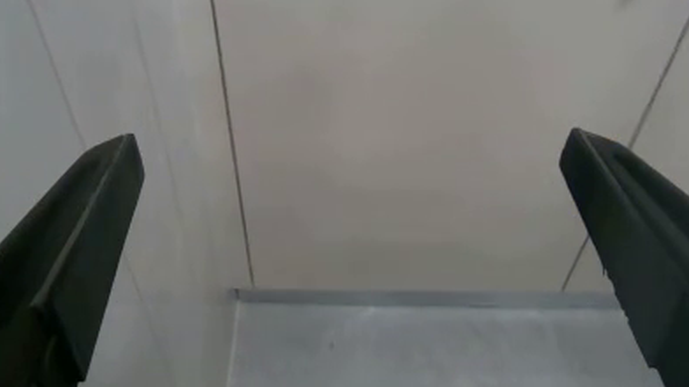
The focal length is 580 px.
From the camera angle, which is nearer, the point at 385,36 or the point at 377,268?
the point at 385,36

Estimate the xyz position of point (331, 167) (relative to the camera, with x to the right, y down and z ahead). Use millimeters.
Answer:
(-14, -26, 572)

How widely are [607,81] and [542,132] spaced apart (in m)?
0.068

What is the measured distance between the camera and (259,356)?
76.4 cm

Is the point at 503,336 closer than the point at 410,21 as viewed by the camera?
No

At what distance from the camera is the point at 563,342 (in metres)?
0.799

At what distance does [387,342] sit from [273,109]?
40.5cm

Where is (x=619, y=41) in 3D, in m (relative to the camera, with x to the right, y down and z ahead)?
(0.213, -0.119, 0.453)

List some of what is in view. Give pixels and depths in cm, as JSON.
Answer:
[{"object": "cabinet door", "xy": [420, 81], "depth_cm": 48.9}, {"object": "floor", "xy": [420, 380], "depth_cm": 75.9}]

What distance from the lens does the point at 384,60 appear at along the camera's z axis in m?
0.477

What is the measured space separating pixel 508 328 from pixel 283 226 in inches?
14.57

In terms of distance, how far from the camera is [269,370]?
2.477 feet

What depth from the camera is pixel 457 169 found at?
0.561 meters

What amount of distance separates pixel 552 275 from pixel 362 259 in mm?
223

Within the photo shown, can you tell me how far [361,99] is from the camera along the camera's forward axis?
508mm

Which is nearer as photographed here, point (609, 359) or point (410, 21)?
point (410, 21)

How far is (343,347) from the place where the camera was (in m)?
0.780

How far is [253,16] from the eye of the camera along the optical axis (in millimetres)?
453
